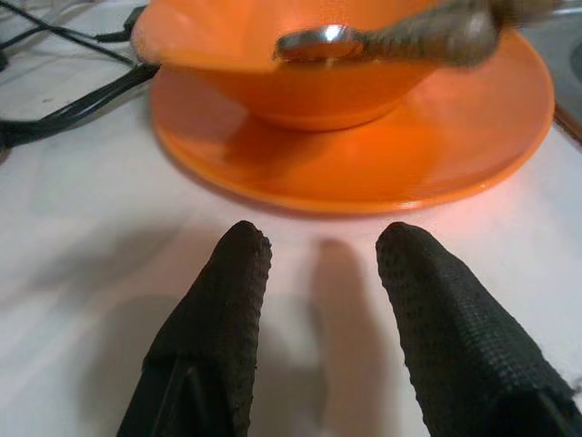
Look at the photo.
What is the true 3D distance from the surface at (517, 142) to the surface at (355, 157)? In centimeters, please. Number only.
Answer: 7.0
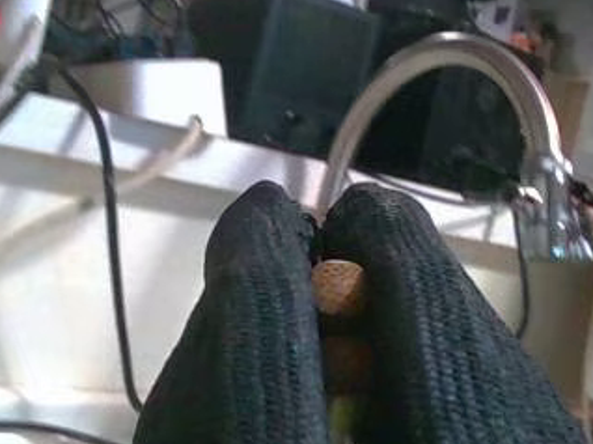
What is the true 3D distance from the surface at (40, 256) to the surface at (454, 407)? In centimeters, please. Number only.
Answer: 49.2
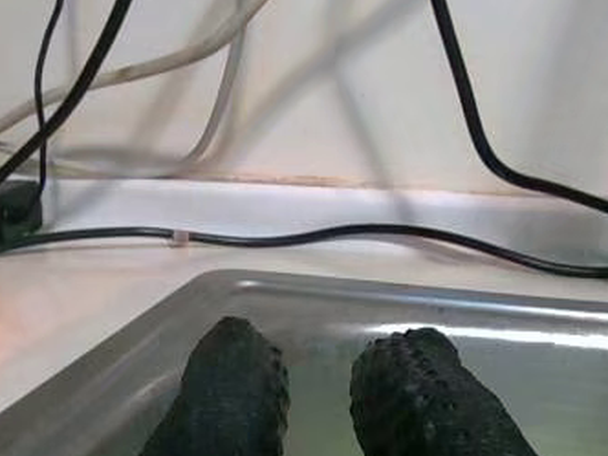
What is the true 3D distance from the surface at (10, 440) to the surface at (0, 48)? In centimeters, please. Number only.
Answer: 32.1
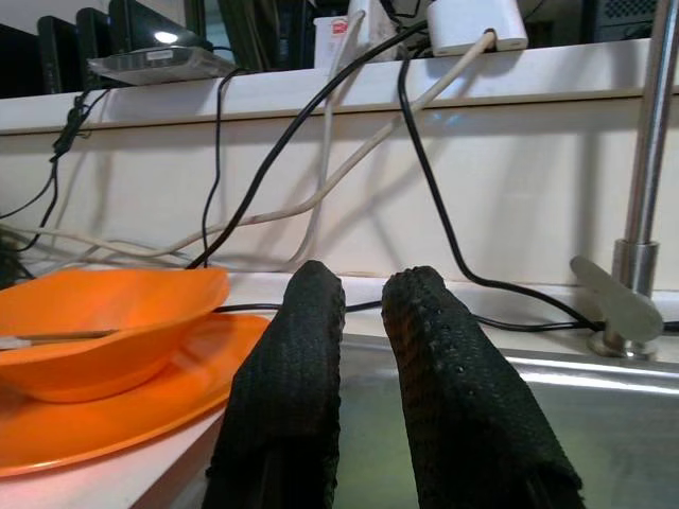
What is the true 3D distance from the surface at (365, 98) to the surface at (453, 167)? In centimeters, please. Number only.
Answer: 10.3
